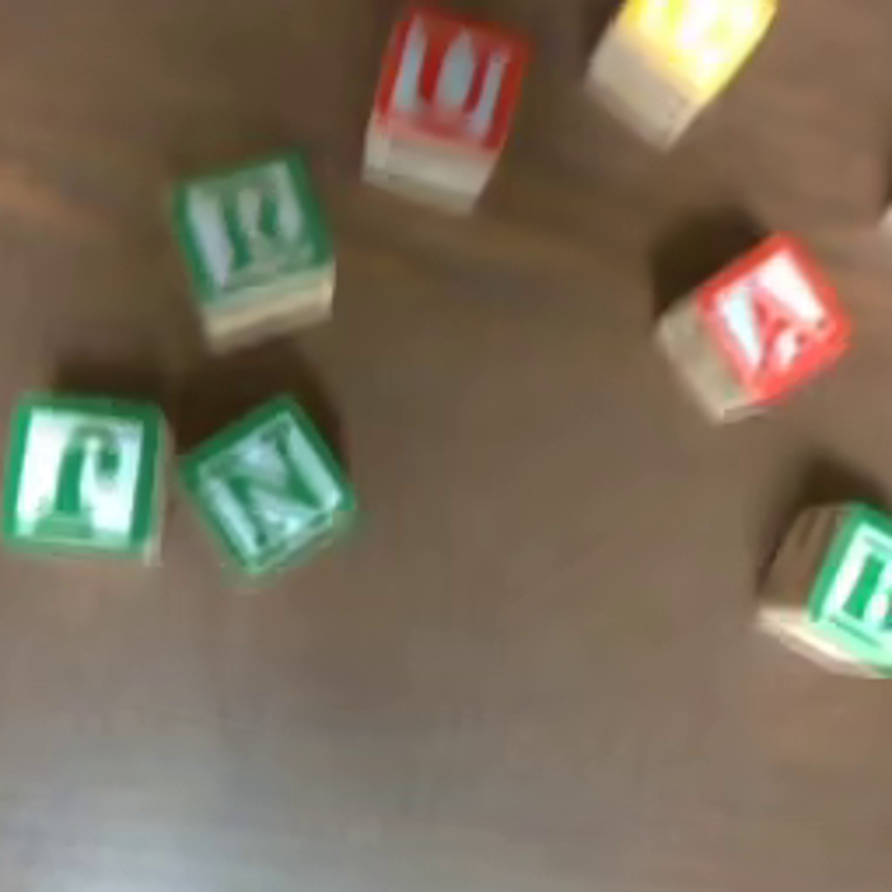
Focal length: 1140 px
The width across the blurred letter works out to 0.03 m.
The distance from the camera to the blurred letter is 0.24 m.
